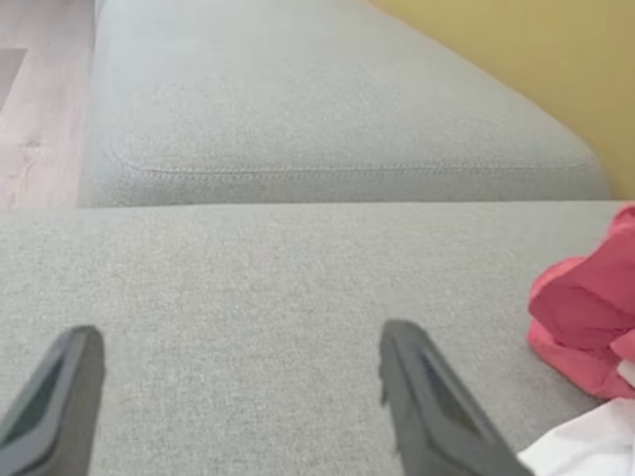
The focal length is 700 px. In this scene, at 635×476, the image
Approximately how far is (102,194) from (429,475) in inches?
25.64

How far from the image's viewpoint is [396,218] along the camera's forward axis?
1.693ft

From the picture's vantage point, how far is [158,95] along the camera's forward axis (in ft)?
2.600

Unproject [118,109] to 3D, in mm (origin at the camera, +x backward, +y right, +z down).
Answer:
(-781, -225, -145)

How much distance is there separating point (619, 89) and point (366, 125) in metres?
0.312

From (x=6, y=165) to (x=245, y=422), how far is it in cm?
134.4

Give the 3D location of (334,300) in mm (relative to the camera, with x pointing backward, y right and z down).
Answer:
(-396, 9, 35)

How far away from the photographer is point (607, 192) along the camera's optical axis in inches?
32.25

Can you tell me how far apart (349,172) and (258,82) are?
19.2 cm

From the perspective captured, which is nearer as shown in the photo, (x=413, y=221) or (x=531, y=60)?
(x=413, y=221)

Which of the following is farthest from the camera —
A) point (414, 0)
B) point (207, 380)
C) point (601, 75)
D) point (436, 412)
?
point (414, 0)

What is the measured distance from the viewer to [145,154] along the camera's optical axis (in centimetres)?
68.9

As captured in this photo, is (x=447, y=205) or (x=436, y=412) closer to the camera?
(x=436, y=412)

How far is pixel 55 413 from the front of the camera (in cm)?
8.0

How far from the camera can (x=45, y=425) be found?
0.079 m

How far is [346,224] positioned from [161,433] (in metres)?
0.244

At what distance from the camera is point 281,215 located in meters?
0.512

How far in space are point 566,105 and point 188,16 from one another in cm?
57.8

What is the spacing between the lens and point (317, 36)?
3.480 feet

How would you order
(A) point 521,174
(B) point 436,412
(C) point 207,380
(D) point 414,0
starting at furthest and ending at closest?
(D) point 414,0 > (A) point 521,174 > (C) point 207,380 > (B) point 436,412

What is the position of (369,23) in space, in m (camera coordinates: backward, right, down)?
(-1.195, 0.083, -0.352)

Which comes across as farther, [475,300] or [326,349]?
[475,300]

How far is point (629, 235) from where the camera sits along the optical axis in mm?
291
